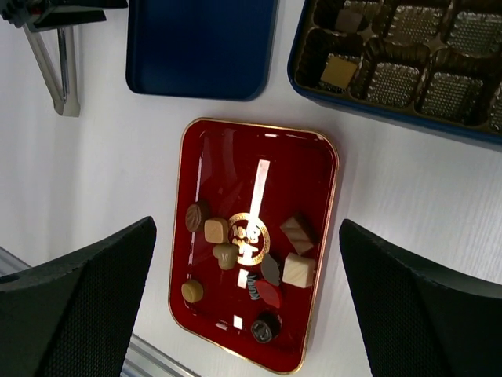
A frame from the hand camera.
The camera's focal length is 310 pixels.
Between the tan cube seen at x=299, y=267 and the red tray seen at x=223, y=152, the tinier object in reality is the tan cube.
In the image, the red tray seen at x=223, y=152 is, relative to the tan cube seen at x=299, y=267, on the left.
For the red tray seen at x=223, y=152 versus the tan cube seen at x=299, y=267 in the camera frame, the vertical direction is up.
